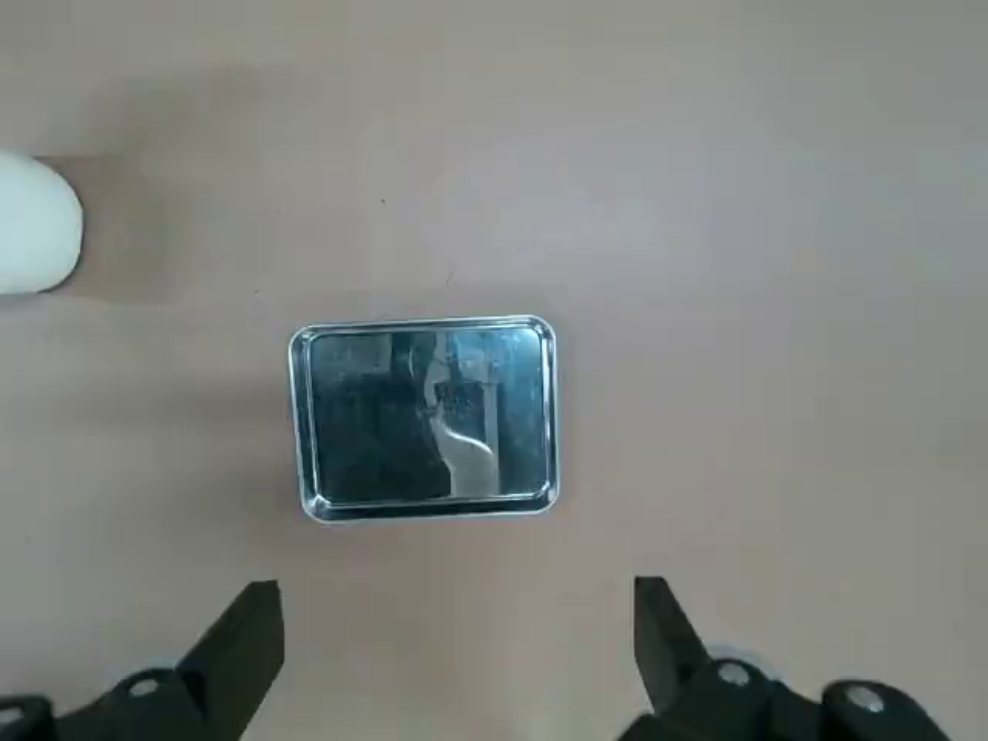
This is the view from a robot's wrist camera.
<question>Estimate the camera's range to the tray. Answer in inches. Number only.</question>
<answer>24.2</answer>
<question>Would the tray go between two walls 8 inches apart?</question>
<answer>nope</answer>
